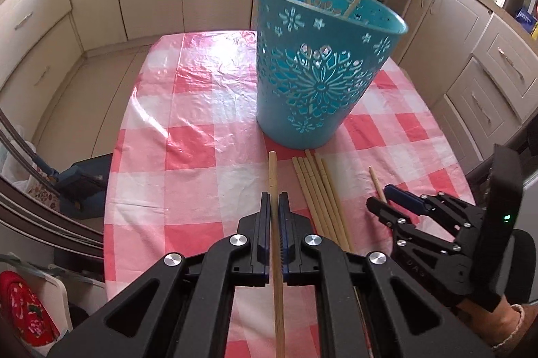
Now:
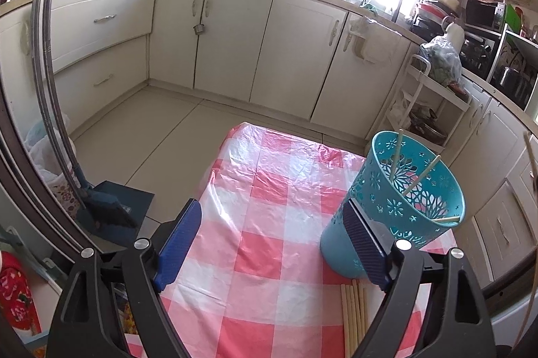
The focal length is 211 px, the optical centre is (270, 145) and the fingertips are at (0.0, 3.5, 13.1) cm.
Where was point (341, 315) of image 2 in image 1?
[301, 195]
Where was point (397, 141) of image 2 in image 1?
out of view
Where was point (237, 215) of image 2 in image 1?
[162, 115]
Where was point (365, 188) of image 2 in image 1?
[260, 19]
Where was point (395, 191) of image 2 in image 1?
out of view
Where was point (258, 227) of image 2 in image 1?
[184, 119]
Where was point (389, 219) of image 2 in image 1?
[291, 38]
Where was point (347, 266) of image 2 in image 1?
[290, 132]
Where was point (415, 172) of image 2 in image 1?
[332, 7]
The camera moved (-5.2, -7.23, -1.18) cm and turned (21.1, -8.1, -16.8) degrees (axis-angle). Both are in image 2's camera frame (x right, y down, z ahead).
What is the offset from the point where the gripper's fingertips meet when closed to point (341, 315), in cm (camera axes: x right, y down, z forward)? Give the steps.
Match in image 1: (301, 195)
Lens distortion: too large to triangulate
Depth: about 17.7 cm
Right of the camera: about 8.3 cm
Down from the camera: about 20.2 cm
Offset = (right, down, depth) - fingertips = (8.3, 20.2, 17.7) - (0.0, 3.5, 13.1) = (8.3, 16.7, 4.6) cm
Between the fingers? no
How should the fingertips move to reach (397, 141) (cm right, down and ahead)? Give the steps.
Match in image 1: out of view, so can't triangulate
Depth: about 21.4 cm
Right of the camera: about 14.8 cm
Down from the camera: about -0.4 cm
Offset = (right, down, depth) - fingertips = (14.8, -0.4, 21.4) - (0.0, 3.5, 13.1) = (14.8, -3.9, 8.3) cm
Between the fingers? no
